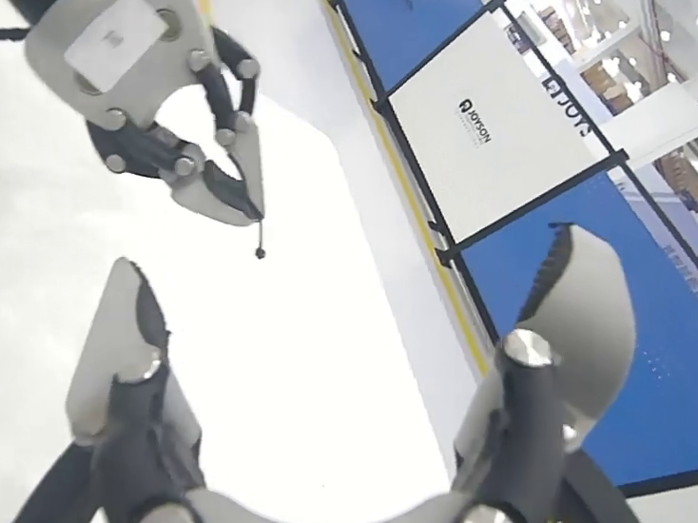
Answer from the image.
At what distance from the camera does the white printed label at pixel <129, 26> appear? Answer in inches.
6.7

